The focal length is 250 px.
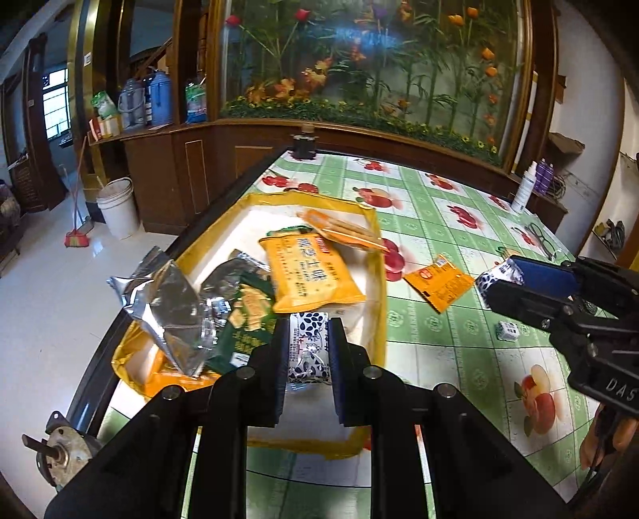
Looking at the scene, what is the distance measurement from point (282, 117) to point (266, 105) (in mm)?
120

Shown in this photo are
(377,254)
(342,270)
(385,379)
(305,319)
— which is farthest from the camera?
(377,254)

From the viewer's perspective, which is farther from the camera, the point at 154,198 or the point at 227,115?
the point at 154,198

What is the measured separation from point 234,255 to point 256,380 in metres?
0.200

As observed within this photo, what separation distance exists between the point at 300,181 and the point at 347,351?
429 millimetres

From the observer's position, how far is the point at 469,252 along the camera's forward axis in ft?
1.112

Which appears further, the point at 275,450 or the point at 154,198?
the point at 154,198

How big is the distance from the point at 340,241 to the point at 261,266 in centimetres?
8.2

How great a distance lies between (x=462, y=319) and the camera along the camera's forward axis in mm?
237

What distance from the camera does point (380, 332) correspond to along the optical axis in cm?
17.0

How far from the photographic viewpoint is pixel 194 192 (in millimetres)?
1376

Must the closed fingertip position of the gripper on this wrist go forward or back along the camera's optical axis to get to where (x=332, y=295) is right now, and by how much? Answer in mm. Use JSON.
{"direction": "forward", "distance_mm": 74}

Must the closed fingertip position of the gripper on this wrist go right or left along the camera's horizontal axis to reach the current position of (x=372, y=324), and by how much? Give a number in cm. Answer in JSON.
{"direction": "right", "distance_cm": 5.4}

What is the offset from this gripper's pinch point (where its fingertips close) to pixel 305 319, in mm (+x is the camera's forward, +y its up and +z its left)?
(-15, 7, 1)

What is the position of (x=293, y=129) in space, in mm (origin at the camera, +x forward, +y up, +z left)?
(1157, 691, 73)

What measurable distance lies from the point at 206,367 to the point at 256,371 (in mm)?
101

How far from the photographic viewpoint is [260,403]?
6.9cm

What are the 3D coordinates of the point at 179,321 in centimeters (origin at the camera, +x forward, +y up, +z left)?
(16.1, -4.4, 9.4)

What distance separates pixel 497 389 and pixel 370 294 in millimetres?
176

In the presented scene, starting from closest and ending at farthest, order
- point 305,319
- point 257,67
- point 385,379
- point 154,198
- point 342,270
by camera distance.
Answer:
point 385,379, point 305,319, point 342,270, point 257,67, point 154,198

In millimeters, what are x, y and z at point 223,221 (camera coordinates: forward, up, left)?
(291, 49, 104)

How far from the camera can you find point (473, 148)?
109.4 centimetres

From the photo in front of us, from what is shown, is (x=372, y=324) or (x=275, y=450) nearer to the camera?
(x=275, y=450)

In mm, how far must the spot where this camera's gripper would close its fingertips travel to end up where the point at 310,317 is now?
16

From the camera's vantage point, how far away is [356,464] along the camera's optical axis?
12.9cm

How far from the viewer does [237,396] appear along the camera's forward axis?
0.065 meters

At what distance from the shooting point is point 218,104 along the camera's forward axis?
1.131 metres
